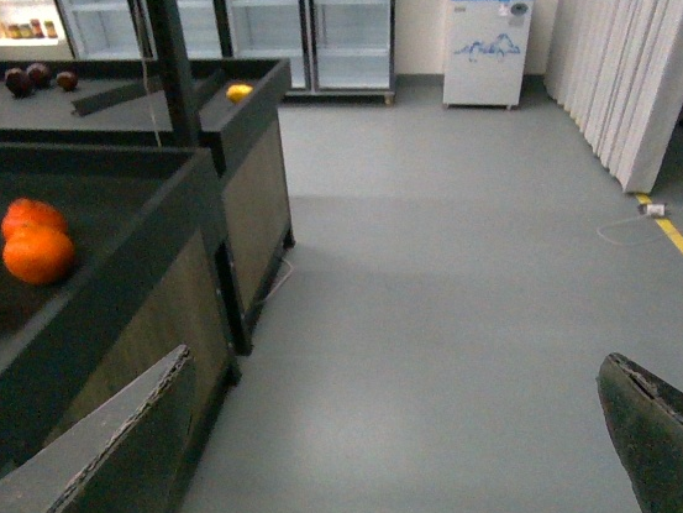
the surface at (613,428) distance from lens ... 9 centimeters
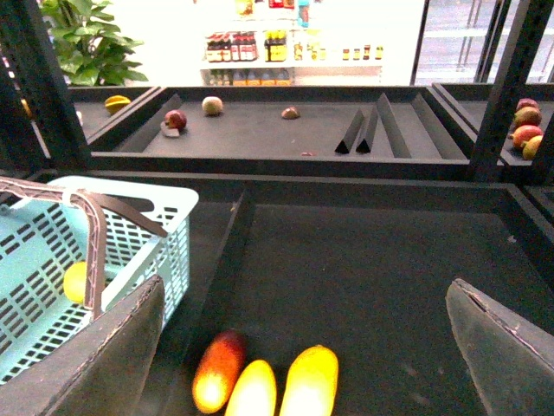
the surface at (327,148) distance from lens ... 115 centimeters
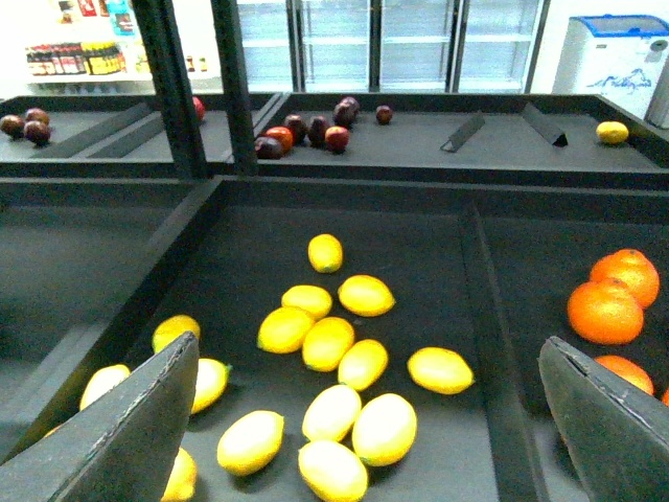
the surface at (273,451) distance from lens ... 47 centimeters
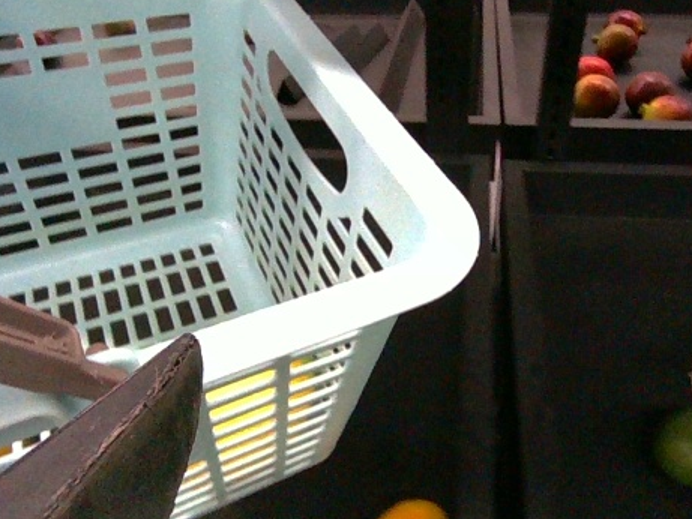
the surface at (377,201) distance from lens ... 24 centimeters
